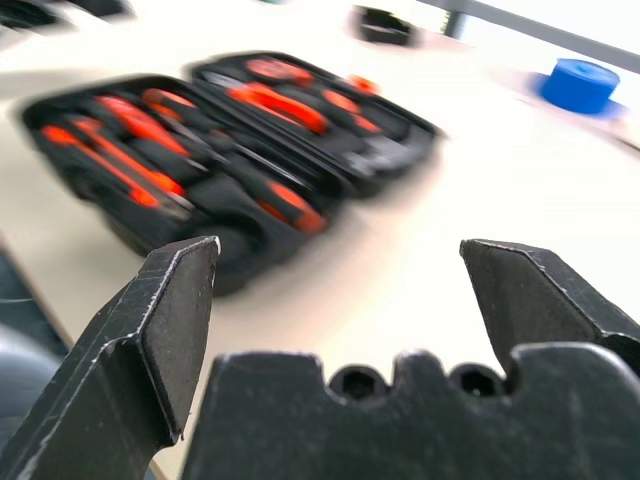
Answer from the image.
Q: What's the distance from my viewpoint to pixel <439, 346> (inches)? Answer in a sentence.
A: Along the camera's viewing axis, pixel <439, 346> is 8.7 in out.
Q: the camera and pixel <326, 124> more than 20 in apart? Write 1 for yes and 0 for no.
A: 0
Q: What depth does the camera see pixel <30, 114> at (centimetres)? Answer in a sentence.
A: Along the camera's viewing axis, pixel <30, 114> is 29.1 cm out.
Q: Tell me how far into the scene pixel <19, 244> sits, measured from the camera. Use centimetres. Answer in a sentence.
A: Pixel <19, 244> has a depth from the camera of 23.2 cm.
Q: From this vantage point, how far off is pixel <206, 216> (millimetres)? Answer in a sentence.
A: The distance from the camera to pixel <206, 216> is 247 mm.
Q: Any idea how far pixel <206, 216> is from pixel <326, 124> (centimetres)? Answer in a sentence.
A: As the crow flies, pixel <206, 216> to pixel <326, 124> is 15.6 cm.
